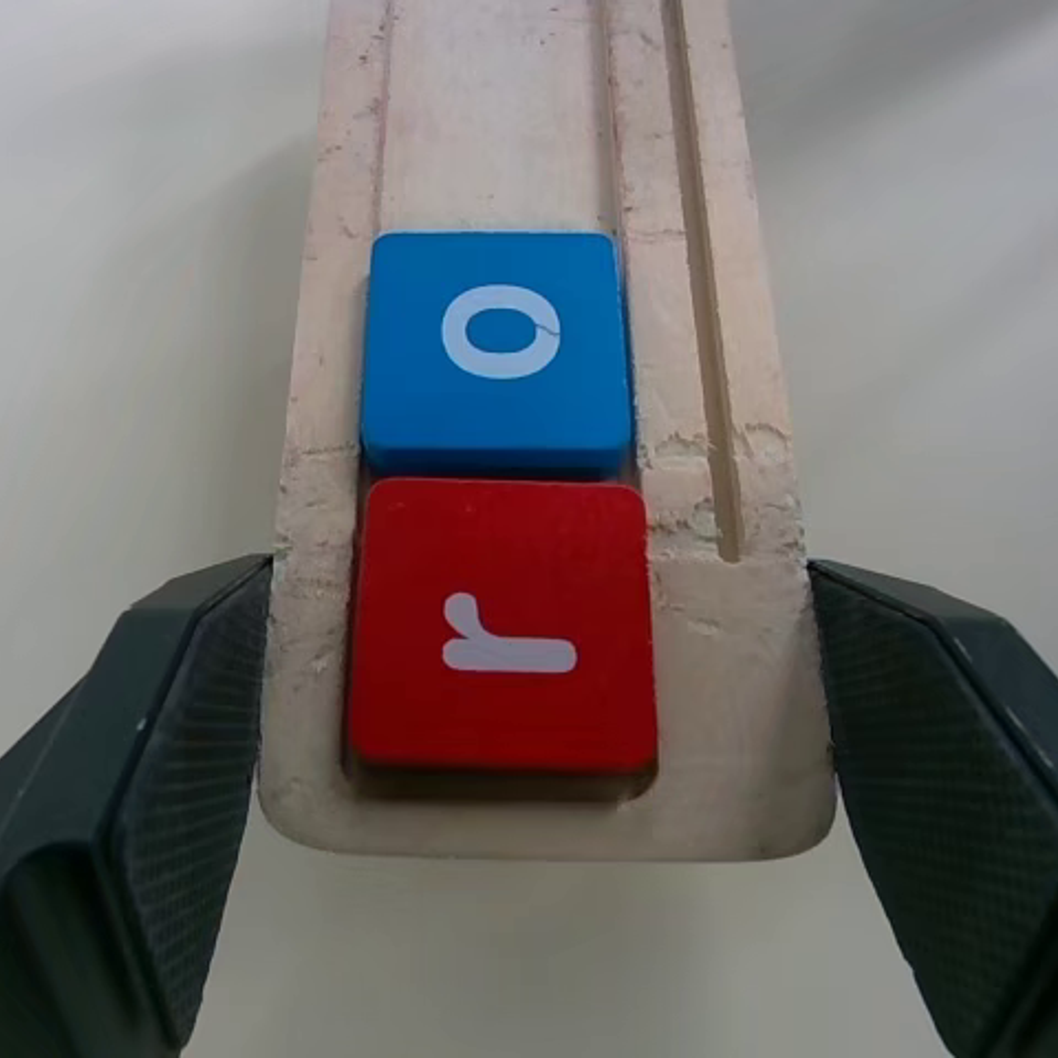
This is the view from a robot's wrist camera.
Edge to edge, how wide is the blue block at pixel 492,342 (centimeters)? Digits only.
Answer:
3.1
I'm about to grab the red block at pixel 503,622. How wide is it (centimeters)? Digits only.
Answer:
3.0
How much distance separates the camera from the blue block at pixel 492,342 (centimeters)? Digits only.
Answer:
10.2
